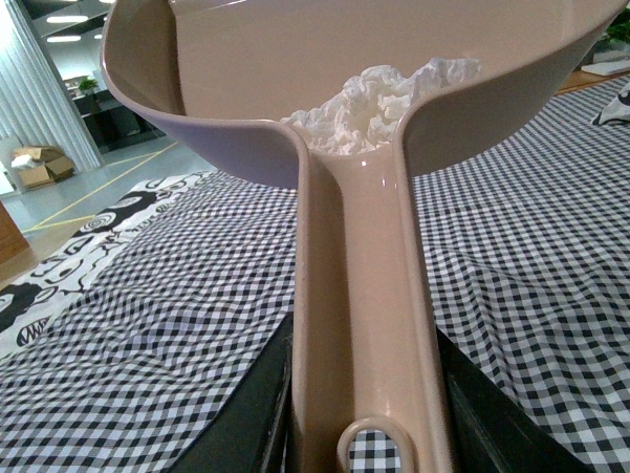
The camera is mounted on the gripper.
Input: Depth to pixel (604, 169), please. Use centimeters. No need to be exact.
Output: 86 centimeters
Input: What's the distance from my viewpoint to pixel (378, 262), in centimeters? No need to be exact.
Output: 10 centimeters
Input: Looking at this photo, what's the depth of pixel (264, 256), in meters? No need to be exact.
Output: 0.74 meters
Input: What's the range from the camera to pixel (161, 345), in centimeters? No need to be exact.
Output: 58 centimeters
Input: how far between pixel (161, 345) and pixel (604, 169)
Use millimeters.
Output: 909 millimeters
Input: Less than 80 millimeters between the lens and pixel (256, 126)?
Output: no
